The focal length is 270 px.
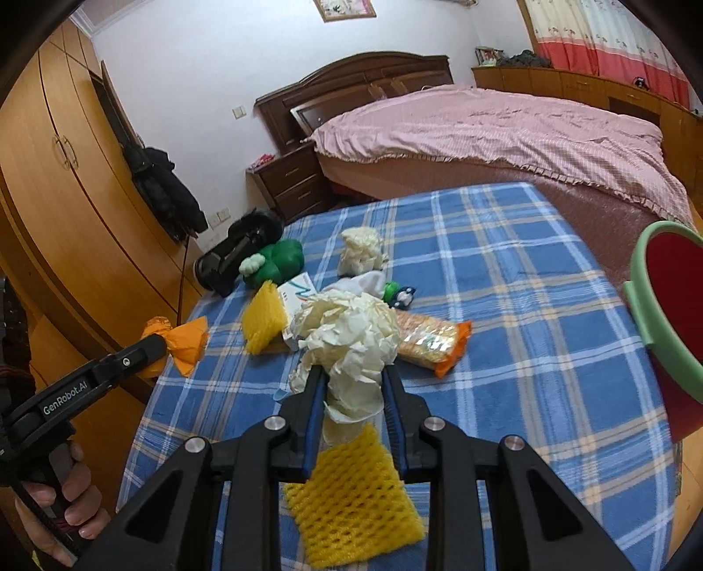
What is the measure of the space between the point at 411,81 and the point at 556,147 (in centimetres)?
208.3

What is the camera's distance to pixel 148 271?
76.6 cm

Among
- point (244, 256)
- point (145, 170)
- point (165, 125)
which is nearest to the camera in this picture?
point (244, 256)

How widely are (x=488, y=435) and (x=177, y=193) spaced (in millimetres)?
1629

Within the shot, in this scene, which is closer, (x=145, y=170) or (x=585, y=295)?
(x=585, y=295)

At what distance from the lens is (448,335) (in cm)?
19.0

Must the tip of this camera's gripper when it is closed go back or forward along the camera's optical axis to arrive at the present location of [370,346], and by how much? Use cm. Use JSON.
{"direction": "back", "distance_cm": 2.2}

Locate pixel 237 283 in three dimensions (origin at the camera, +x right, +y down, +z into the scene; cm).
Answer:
(-18.3, -3.4, 40.0)

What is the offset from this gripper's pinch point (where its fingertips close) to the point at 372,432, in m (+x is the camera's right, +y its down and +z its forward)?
(0.012, 0.047, 0.034)

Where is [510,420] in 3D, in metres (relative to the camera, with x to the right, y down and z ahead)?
(0.106, 0.077, 0.147)

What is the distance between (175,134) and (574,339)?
7.206 feet

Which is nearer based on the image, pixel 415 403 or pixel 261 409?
pixel 415 403

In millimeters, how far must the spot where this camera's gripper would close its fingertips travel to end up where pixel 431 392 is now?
83

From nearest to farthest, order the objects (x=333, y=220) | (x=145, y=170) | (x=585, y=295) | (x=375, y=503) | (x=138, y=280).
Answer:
(x=375, y=503), (x=585, y=295), (x=333, y=220), (x=138, y=280), (x=145, y=170)

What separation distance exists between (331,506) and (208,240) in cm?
212.7

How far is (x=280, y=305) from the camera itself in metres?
0.275

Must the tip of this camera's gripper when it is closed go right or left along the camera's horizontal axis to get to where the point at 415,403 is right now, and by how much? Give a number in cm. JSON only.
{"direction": "right", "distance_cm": 2.0}

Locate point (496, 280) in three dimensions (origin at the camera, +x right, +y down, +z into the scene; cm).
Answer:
(13.7, -2.3, 23.1)

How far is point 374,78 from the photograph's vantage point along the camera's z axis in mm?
1722

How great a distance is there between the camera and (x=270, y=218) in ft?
1.327

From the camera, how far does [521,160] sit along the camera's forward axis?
585 millimetres

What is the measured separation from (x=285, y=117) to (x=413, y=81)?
1.273m

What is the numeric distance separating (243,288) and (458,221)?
0.319 metres

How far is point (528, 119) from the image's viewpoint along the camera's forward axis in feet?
2.620

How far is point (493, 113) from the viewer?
995 mm

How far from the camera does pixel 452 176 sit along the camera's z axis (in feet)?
2.706
